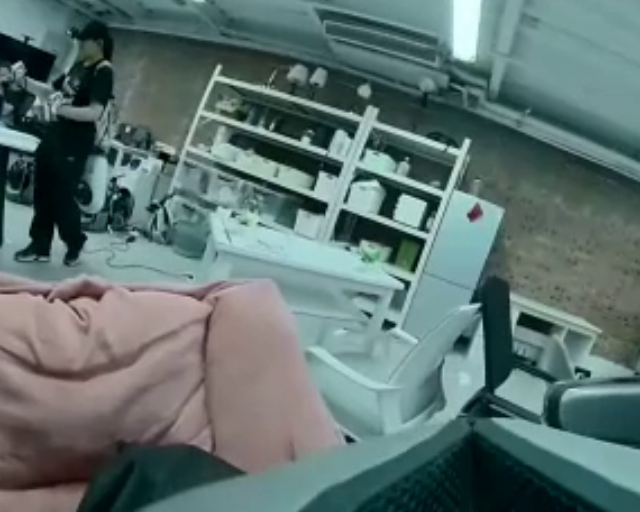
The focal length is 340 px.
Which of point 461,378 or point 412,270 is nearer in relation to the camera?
point 461,378

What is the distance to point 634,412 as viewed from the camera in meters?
0.110

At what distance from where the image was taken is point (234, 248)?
1272 mm

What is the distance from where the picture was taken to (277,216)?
3591 mm

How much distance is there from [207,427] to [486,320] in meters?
0.822

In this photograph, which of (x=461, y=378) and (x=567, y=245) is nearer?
(x=461, y=378)

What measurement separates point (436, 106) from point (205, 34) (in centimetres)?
354.2

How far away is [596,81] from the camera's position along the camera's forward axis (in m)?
2.153

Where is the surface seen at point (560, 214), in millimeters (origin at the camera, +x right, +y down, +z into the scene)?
(2571, -484, 3052)

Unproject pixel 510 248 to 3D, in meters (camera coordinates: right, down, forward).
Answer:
(2.029, -0.090, 3.269)

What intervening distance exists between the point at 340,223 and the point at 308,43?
236.8 centimetres

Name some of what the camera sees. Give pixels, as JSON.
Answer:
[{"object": "backpack", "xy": [144, 483]}]

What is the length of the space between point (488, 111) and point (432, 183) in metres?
1.057

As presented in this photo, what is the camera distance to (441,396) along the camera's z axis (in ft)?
4.026

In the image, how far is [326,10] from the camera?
3.125 metres

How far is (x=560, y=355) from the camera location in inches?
47.49

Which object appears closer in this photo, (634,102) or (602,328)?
(634,102)

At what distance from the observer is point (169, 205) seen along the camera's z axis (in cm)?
388.4
